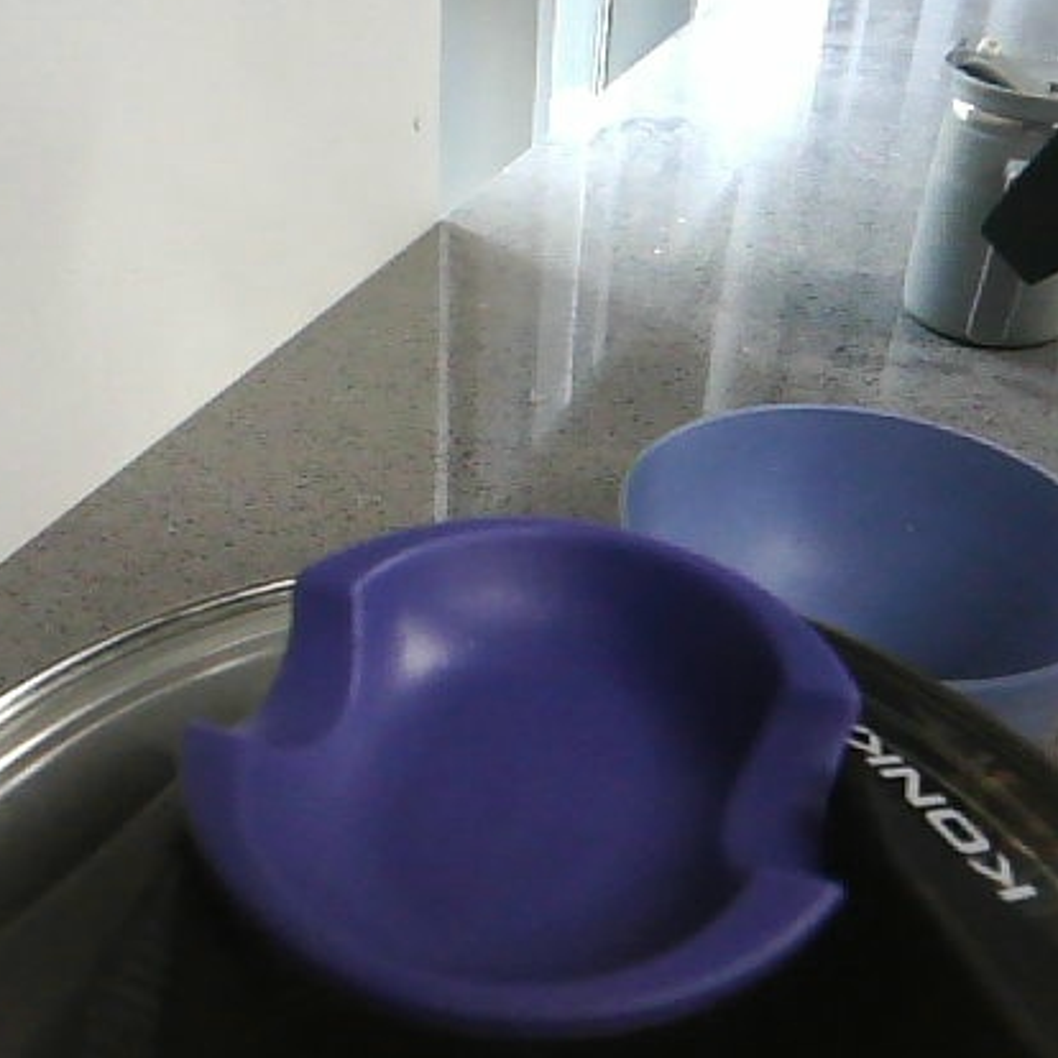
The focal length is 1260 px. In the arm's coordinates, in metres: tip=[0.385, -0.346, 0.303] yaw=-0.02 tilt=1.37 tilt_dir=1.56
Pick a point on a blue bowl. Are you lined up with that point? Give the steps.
Blue bowl: pixel (522, 788)
Going straight down, the gripper lands at: (528, 859)
Gap right in the picture ≈ 0.000 m
Gap up in the picture ≈ 0.001 m
Picture right, in the arm's axes = (cos(yaw), sin(yaw)) = (cos(-0.02), sin(-0.02)) = (1.000, -0.020)
Picture up, in the arm's axes = (-sin(yaw), cos(yaw)) = (0.020, 1.000)
Move = gap right * picture right + gap up * picture up = 0.000 * (1.000, -0.020) + 0.001 * (0.020, 1.000) = (0.000, 0.001) m
New position = tip + move = (0.385, -0.346) + (0.000, 0.001) = (0.385, -0.345) m
Length of the move = sqrt(0.000^2 + 0.001^2) = 0.001 m
Lined up (within 0.02 m)? 0.001 < 0.02, so yes
